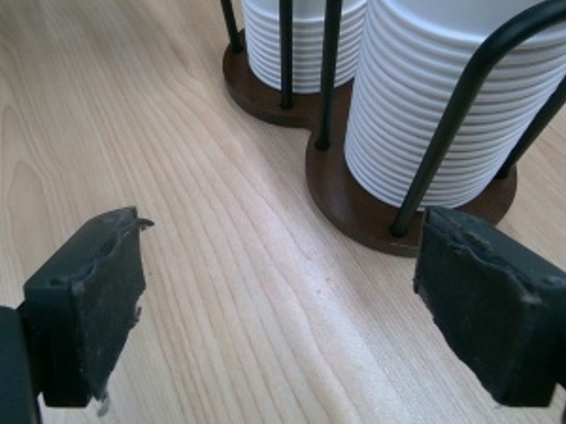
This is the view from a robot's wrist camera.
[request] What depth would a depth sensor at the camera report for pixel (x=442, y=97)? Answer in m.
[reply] Depth: 0.149 meters.
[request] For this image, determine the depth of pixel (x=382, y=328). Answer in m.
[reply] Approximately 0.190 meters.
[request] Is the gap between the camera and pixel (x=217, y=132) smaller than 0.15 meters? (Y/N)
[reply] N
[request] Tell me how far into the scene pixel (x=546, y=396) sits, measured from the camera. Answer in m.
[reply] It's 0.074 meters away.
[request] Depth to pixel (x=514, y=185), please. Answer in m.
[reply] That's 0.216 meters.
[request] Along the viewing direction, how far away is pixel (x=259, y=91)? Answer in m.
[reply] It's roughly 0.257 meters from the lens.
